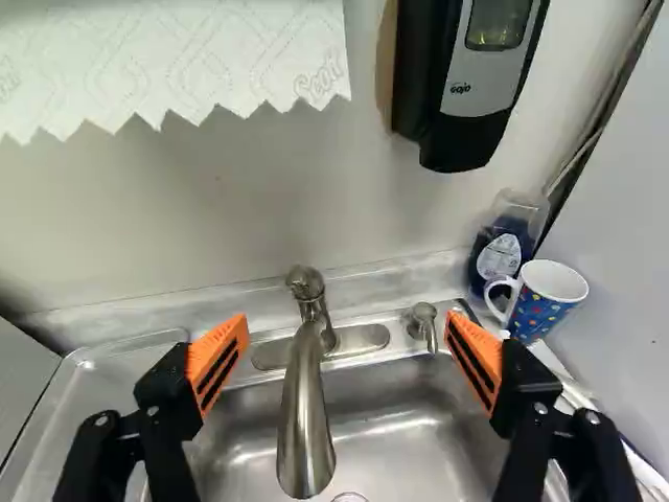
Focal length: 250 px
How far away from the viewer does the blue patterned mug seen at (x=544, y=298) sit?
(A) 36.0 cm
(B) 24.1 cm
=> (A)
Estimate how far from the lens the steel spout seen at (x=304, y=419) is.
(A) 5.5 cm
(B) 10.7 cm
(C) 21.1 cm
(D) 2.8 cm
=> (C)
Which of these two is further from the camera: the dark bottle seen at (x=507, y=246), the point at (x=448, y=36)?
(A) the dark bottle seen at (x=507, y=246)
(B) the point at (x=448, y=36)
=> (A)
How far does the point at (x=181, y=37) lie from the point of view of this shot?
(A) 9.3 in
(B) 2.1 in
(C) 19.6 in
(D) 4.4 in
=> (D)
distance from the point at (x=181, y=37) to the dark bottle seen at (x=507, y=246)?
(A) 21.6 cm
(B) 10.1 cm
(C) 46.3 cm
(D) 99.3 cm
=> (C)
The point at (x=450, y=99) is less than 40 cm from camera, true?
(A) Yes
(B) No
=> (A)
